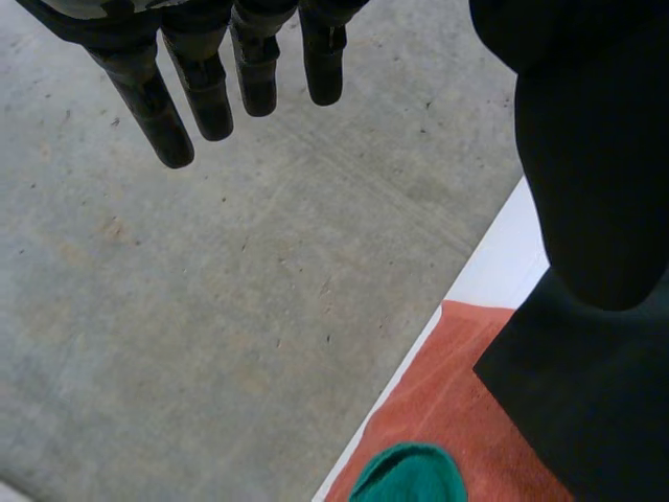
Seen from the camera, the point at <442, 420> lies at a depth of 0.338 metres.
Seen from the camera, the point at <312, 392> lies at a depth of 0.541 metres.
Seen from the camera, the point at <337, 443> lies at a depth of 0.541 metres.
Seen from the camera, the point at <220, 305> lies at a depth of 0.534 metres.
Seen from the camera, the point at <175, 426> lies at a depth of 0.523 metres.
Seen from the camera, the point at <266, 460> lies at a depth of 0.532 metres.
